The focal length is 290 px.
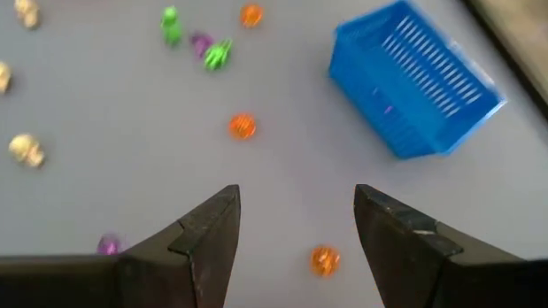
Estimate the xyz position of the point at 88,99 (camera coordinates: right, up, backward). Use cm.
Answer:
(-16.7, 4.9, -25.5)

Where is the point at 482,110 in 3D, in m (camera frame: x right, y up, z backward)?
(0.215, 0.045, -0.294)

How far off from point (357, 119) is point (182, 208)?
0.659 feet

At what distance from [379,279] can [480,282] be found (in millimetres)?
39

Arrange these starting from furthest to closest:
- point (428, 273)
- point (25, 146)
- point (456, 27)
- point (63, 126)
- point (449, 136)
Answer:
point (456, 27)
point (449, 136)
point (63, 126)
point (25, 146)
point (428, 273)

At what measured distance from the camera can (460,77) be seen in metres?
0.303

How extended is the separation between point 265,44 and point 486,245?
30.5 centimetres

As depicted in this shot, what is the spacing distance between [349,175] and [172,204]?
6.58 inches

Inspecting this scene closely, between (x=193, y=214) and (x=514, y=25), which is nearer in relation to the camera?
(x=193, y=214)

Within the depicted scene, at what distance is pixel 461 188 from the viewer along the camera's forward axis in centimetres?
30.8

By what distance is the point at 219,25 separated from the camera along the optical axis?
32.2 centimetres

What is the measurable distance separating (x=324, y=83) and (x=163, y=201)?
20.8 cm

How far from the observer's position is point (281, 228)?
9.83 inches

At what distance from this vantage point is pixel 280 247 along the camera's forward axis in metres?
0.244

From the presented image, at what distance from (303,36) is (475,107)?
206 millimetres

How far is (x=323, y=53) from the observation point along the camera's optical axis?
13.40 inches

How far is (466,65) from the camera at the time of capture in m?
0.295

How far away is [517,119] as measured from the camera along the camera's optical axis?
0.370 metres

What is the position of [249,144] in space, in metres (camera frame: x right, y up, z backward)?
(-0.023, 0.009, -0.273)

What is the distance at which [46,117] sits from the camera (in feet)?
0.791

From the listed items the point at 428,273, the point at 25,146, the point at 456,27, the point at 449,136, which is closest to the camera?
the point at 428,273

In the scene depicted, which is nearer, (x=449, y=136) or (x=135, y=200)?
(x=135, y=200)

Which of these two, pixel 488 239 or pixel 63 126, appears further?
pixel 488 239
